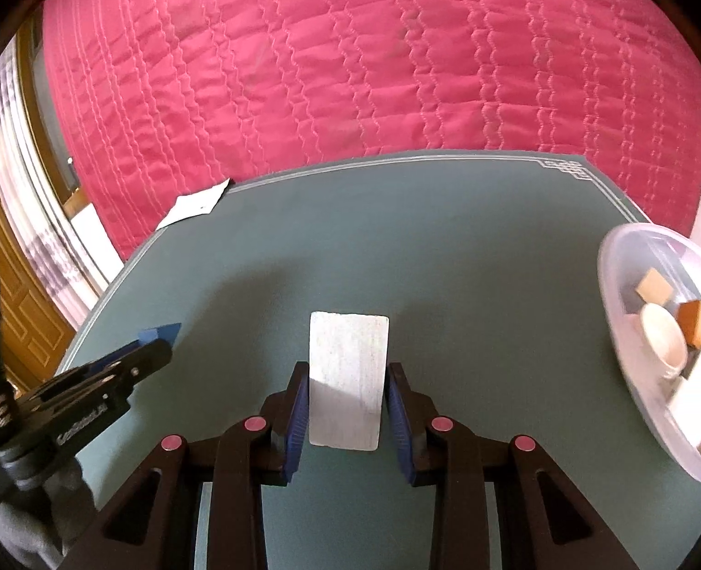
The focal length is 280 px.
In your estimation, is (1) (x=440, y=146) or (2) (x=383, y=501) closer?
(2) (x=383, y=501)

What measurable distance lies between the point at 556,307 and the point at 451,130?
1.110 feet

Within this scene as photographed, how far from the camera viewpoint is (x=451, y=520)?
40 mm

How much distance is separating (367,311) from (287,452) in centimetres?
13.2

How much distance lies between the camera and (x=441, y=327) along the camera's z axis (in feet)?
0.556

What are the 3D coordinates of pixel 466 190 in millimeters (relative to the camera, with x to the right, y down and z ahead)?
(130, -107, 287)

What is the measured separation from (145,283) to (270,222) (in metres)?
0.191

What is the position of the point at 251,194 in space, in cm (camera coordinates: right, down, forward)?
(-15.7, -14.6, 41.8)

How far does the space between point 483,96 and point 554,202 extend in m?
0.214

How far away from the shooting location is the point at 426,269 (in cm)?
21.0

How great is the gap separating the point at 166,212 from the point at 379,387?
661 millimetres

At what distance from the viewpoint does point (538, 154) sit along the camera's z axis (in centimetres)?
34.4

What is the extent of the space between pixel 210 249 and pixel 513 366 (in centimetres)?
33.3

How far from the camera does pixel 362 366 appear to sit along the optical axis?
10.3 centimetres

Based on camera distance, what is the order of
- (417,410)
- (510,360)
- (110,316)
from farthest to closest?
(110,316), (510,360), (417,410)

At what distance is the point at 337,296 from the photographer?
209 millimetres

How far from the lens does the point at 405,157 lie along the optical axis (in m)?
0.389

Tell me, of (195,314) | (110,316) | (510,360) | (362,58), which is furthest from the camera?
(362,58)

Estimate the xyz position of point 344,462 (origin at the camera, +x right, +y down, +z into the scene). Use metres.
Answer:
(-0.003, 0.089, 0.121)

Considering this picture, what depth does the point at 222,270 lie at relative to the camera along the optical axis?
0.275 metres

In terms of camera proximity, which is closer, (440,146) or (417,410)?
(417,410)

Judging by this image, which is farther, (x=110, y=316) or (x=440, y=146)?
(x=440, y=146)

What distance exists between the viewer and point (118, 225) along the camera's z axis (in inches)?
23.66
